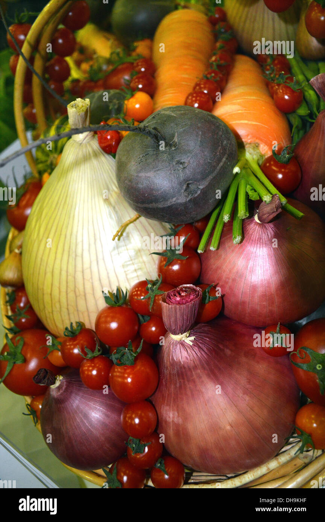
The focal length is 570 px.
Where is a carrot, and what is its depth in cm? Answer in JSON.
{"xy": [181, 55], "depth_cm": 56.4}
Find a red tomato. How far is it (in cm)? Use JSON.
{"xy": [135, 379], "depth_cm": 42.6}
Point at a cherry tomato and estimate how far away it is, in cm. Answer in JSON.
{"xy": [23, 205], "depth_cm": 57.6}
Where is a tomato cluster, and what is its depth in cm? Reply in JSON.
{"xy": [216, 64], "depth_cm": 53.3}
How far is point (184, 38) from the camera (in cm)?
57.6
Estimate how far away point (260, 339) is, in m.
0.449
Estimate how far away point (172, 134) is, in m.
0.428
